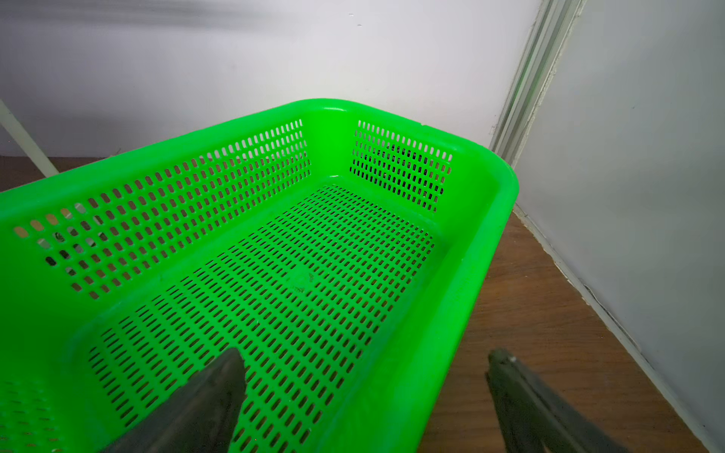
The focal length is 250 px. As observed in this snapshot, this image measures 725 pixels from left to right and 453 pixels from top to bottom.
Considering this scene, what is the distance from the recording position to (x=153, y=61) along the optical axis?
35.9 centimetres

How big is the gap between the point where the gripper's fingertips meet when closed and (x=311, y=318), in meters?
0.126

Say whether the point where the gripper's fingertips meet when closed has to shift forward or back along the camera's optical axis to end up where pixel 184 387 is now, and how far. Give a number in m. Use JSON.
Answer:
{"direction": "back", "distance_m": 0.020}

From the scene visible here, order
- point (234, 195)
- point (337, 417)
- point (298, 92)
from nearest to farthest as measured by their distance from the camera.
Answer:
1. point (337, 417)
2. point (234, 195)
3. point (298, 92)

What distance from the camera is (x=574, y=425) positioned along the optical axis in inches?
2.47

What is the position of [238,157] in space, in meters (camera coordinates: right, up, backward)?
(-0.126, 0.058, -0.253)

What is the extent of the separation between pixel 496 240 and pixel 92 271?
290 mm

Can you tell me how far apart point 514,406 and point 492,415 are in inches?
5.15

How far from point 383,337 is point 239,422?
0.353 feet

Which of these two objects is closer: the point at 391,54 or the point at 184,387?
the point at 184,387

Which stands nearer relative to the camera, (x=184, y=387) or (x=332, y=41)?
(x=184, y=387)

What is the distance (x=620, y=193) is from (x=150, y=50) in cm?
62.7

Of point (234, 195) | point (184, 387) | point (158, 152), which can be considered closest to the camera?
point (184, 387)

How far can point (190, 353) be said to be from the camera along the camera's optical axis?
0.605ft

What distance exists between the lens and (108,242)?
191 mm

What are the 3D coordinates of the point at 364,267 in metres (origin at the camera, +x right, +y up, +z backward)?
(0.001, -0.043, -0.252)

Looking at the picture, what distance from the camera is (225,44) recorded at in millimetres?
355

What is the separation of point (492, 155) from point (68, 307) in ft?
1.172

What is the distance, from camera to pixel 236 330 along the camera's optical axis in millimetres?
198

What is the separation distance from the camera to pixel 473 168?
0.245 m

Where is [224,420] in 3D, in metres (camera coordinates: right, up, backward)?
(-0.046, -0.062, -0.084)

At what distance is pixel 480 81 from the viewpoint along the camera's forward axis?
0.397 meters

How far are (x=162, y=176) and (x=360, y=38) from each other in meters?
0.300

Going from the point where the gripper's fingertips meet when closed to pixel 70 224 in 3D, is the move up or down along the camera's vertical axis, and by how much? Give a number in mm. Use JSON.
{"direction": "up", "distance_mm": 48}

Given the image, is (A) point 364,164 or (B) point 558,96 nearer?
(A) point 364,164

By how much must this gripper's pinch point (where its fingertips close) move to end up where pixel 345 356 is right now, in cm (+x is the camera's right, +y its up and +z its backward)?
(-1.5, -4.5, -9.6)

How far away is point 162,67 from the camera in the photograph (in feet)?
1.192
